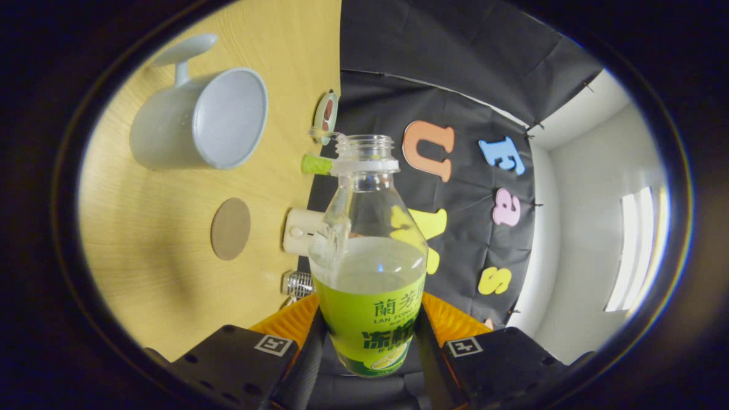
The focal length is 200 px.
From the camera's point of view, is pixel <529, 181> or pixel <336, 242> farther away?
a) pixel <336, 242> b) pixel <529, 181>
b
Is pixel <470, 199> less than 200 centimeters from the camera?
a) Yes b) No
a
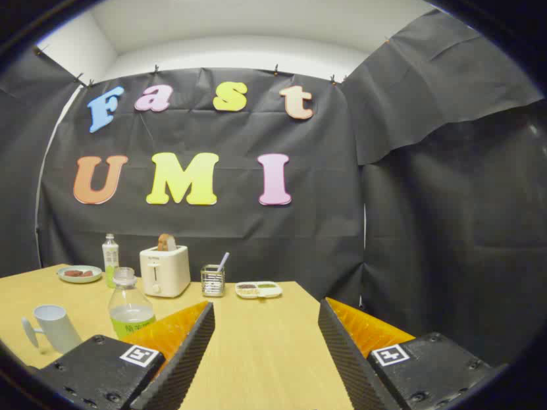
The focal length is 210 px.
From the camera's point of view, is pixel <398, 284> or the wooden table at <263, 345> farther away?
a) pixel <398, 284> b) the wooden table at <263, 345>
a
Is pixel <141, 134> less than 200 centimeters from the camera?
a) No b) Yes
b
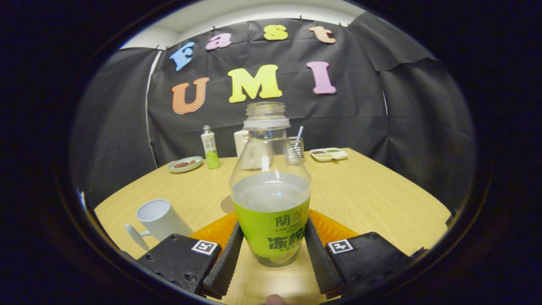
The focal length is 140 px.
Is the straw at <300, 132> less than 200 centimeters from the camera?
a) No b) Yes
b
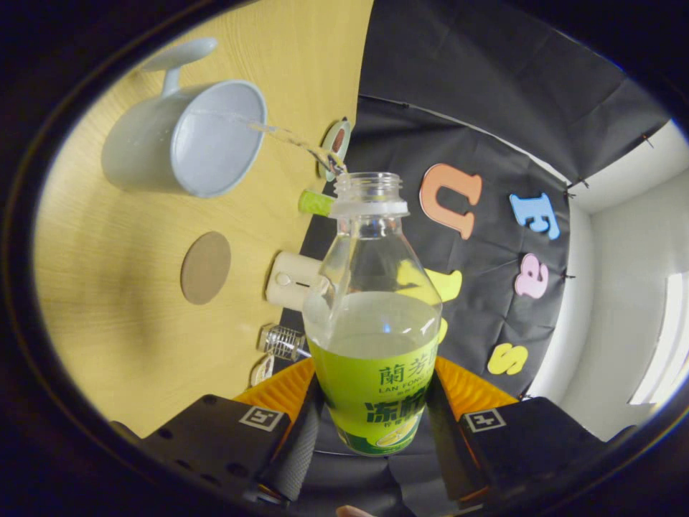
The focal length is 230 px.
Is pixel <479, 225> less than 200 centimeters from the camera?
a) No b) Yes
b
